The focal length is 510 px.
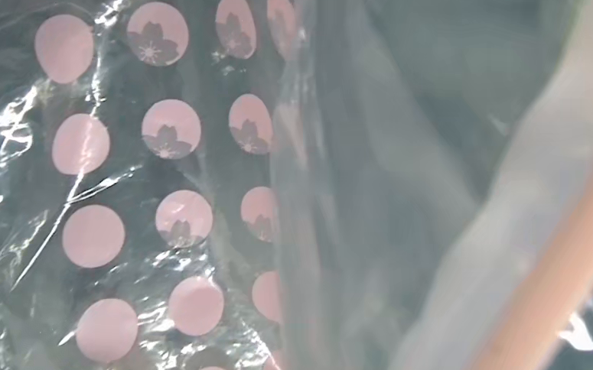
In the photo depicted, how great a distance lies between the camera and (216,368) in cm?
26.0

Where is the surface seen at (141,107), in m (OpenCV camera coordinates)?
(-0.071, -0.034, 0.236)

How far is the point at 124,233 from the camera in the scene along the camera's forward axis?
238 millimetres

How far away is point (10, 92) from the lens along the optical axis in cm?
22.3

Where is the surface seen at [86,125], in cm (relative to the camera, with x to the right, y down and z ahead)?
(-9.3, -2.5, 23.0)

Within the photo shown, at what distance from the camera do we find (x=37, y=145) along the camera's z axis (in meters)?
0.227

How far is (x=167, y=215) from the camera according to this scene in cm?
24.2

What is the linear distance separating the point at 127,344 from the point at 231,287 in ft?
0.171

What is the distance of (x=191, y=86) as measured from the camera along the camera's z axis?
0.797ft

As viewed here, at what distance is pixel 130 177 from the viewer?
0.776 feet

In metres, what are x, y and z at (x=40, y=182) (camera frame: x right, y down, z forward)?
(-0.112, -0.002, 0.228)

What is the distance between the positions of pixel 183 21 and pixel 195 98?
3.5 cm

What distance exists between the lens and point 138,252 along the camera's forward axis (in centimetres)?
24.0

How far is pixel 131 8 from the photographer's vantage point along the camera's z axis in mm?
235
